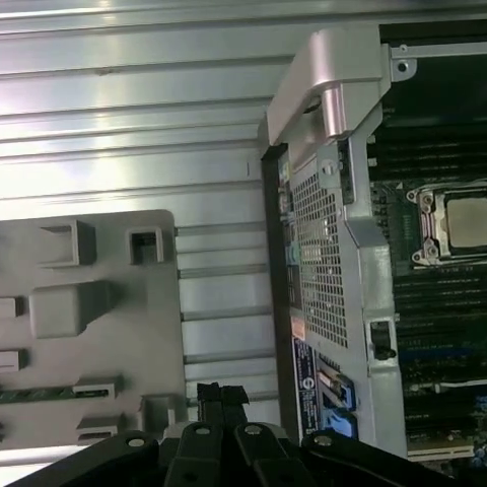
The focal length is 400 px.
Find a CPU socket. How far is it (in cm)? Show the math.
Position in the image: (466, 220)
Opposite edges: (460, 182), (467, 263)
Apparent span = √((467 − 460)² + (263 − 182)²) = 81 px
Physical span ≈ 7.4 cm
Depth = focal length × physical span / apparent span = 400 × 7.4 / 81 = 36.5 cm
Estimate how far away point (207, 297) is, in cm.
37.5
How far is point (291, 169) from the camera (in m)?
0.320
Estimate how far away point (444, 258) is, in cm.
35.8
